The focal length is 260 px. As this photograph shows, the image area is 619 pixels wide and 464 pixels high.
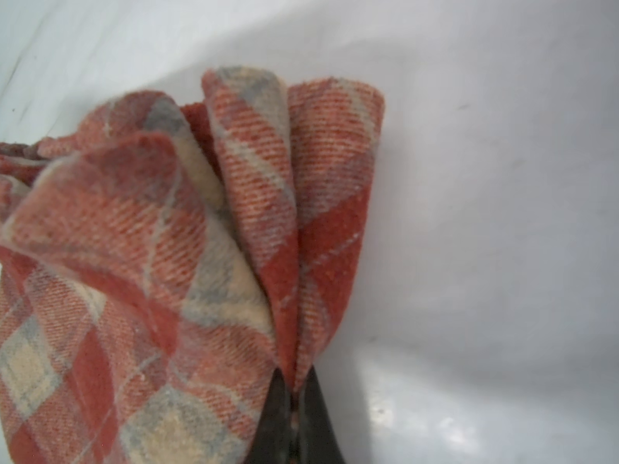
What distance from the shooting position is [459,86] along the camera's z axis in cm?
9.2

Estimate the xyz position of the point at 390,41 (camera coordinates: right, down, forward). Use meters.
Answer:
(0.030, -0.066, 0.098)

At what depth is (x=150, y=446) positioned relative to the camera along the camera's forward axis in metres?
0.10

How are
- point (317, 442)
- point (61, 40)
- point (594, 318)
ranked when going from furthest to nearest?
point (61, 40) > point (594, 318) > point (317, 442)

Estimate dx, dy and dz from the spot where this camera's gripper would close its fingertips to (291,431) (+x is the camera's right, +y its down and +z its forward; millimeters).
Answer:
(0, 0, -24)

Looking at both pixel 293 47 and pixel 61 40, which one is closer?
pixel 293 47

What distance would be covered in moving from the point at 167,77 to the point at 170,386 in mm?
143

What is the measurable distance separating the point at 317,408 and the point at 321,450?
12mm

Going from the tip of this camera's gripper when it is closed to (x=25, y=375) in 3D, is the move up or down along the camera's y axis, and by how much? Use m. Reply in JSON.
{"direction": "down", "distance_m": 0.031}

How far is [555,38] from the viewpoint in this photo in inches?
3.26

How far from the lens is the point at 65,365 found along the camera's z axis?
14.0 centimetres

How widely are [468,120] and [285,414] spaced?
10.3cm

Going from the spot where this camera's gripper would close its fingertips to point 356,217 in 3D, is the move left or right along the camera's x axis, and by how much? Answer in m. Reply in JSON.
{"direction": "right", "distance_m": 0.020}

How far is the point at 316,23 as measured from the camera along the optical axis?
0.351 feet

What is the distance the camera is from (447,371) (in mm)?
98

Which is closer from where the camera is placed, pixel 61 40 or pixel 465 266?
pixel 465 266

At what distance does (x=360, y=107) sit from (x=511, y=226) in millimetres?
61

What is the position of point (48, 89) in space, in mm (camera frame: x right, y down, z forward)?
(-192, -98, 179)

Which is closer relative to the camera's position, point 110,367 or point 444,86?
point 444,86

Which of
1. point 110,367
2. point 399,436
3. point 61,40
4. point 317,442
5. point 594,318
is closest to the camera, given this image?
point 317,442

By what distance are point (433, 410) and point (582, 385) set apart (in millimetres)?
45

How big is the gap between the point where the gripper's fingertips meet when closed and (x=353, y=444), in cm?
4.5

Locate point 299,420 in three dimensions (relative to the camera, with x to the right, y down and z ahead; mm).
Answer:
(-3, 49, 73)

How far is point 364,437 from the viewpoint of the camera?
0.11 m

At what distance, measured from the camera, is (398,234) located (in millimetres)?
101

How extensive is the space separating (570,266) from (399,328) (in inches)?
2.16

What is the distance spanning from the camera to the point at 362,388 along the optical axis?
11.0 centimetres
